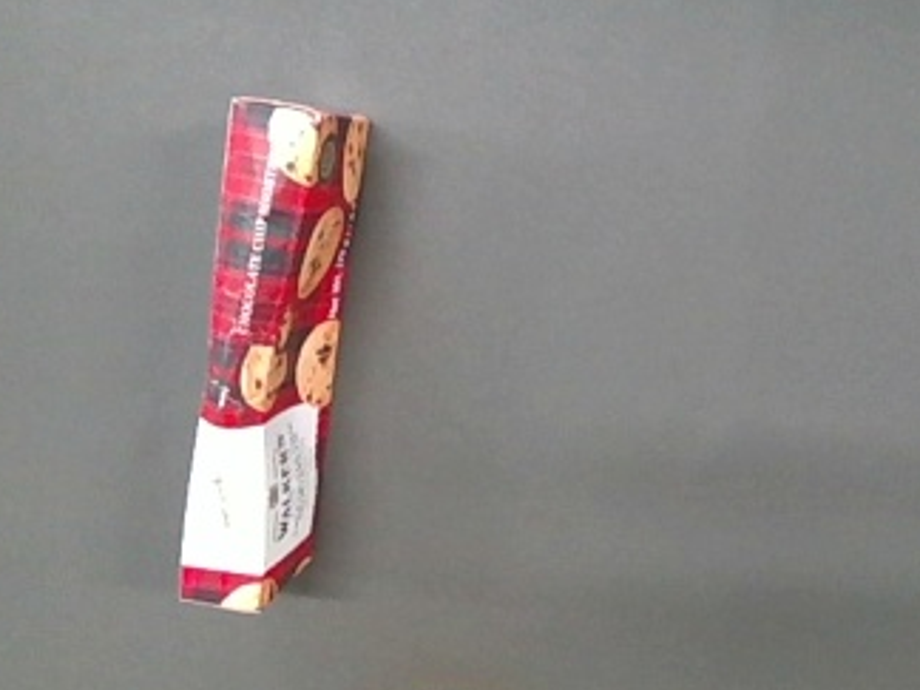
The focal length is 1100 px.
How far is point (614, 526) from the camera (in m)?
0.585
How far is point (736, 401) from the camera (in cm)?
57.2
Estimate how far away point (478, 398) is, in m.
0.570
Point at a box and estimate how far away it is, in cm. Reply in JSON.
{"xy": [293, 171], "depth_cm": 46.7}
